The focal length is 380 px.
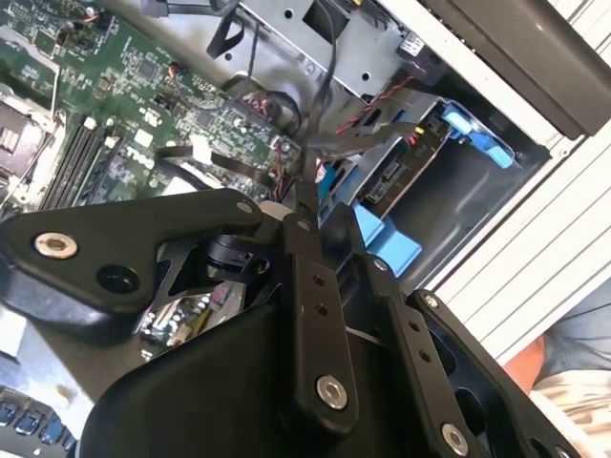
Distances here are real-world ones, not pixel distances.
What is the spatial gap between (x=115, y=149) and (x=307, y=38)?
19.9cm

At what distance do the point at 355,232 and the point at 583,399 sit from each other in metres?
0.773

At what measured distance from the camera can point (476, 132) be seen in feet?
0.716

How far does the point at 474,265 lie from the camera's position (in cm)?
42.7

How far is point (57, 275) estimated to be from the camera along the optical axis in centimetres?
6.1

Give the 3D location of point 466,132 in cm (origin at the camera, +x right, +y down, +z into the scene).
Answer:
(8.6, -5.1, 20.0)

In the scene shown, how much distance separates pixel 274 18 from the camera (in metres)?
0.228

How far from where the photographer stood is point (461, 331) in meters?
0.107

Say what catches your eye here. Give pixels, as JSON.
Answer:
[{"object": "wire", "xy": [368, 136]}]

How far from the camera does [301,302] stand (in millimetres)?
81

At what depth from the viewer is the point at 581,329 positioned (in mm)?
711

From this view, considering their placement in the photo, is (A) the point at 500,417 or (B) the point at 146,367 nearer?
(B) the point at 146,367

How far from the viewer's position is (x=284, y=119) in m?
0.336

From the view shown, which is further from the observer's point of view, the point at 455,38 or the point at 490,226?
the point at 490,226

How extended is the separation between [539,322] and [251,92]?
0.438 m

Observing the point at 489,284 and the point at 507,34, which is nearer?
the point at 507,34

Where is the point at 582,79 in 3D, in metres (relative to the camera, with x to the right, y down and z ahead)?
(0.135, -0.072, 0.181)

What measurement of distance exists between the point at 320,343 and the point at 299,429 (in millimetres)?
17
